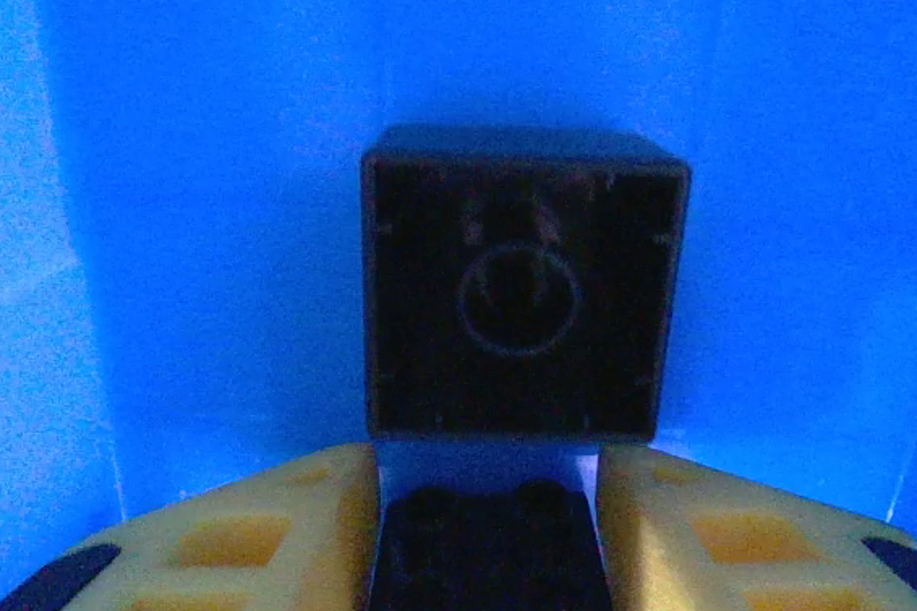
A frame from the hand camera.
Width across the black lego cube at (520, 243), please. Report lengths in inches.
1.4 inches.
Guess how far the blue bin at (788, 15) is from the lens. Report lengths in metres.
0.080 metres.
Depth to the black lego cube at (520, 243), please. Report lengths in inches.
3.0 inches.
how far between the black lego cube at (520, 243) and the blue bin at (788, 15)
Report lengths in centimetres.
4.5 centimetres.
